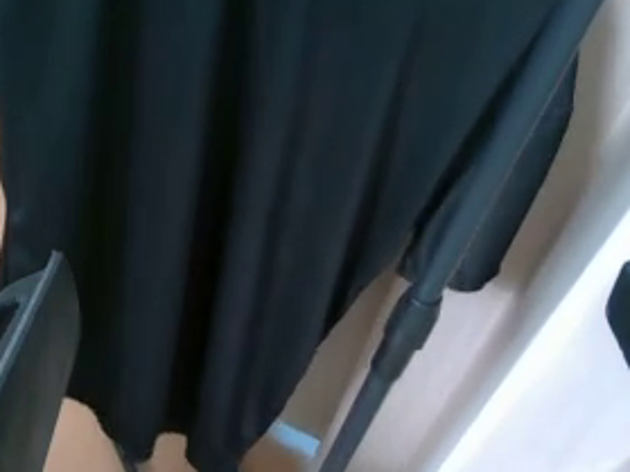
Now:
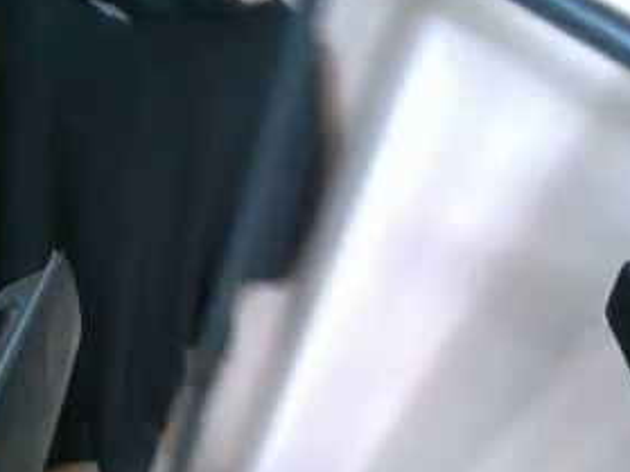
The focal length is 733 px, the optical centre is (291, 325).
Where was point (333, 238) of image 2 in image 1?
[591, 234]
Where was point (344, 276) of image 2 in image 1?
[592, 285]
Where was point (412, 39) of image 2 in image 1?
out of view
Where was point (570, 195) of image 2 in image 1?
out of view
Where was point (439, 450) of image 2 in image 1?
out of view
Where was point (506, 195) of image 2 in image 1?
out of view
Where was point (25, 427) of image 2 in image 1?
on the gripper
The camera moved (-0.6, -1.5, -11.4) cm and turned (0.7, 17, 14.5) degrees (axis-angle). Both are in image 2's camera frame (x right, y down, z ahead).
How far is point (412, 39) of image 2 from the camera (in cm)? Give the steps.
In image 1: out of view, so can't triangulate
Depth ~ 62.1 cm
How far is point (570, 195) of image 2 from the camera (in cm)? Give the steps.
In image 1: out of view, so can't triangulate
Depth ~ 62.0 cm
